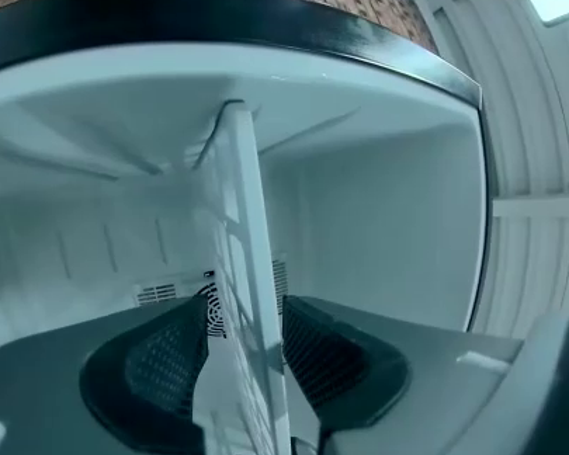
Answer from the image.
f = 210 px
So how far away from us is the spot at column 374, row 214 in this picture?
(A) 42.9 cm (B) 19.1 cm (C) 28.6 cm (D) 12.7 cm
(B) 19.1 cm
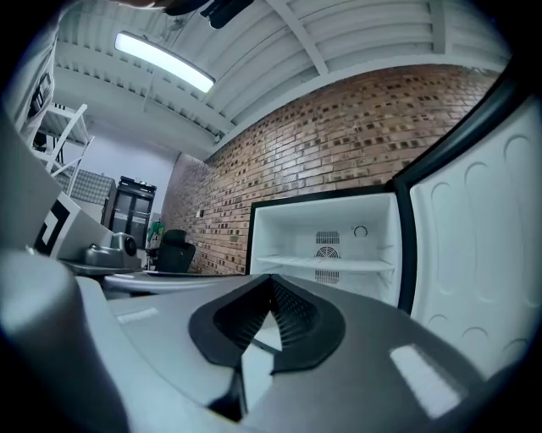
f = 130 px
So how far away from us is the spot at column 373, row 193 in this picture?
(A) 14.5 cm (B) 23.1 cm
(B) 23.1 cm
